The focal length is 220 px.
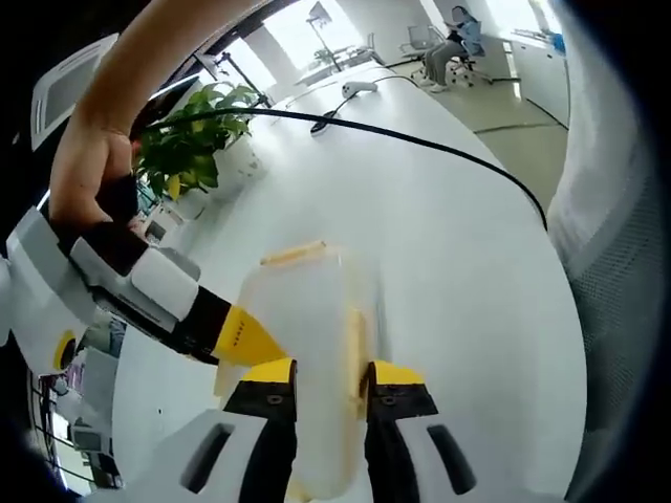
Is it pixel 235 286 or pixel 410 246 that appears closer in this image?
pixel 410 246

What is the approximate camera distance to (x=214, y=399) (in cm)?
22.3

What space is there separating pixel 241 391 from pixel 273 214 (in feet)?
1.13

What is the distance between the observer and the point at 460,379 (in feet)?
0.43

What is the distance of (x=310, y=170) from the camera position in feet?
1.33

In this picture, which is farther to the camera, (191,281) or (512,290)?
(512,290)

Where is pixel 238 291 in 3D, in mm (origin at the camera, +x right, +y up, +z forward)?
(-143, -50, 312)

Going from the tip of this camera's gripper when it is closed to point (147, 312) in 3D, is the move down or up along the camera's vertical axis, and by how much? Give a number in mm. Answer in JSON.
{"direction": "up", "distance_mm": 26}

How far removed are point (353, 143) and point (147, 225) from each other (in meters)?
3.31

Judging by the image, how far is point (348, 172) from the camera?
1.117ft

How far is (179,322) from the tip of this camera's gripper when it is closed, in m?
0.08

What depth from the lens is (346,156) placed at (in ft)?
1.23

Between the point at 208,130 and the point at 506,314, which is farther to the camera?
the point at 208,130

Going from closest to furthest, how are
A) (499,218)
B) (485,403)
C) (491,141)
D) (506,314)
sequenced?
(485,403), (506,314), (499,218), (491,141)

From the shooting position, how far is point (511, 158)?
3.282 feet

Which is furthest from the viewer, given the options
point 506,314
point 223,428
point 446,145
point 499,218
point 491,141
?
point 491,141

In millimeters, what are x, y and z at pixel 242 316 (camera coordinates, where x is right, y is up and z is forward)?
(-45, -29, 102)

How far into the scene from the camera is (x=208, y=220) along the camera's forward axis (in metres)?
0.56

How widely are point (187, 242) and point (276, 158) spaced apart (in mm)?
370

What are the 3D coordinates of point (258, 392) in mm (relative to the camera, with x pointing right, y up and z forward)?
(-30, -53, 73)

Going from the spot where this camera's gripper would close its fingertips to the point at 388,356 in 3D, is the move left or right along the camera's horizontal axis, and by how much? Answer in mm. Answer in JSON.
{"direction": "right", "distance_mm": 49}

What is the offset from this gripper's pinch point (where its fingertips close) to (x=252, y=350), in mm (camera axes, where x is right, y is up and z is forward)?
(-39, 3, -22)

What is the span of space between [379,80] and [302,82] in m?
2.72

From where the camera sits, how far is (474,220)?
7.62 inches

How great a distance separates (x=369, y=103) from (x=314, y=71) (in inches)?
115.22

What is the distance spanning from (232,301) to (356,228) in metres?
0.21

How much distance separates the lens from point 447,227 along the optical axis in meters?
0.21
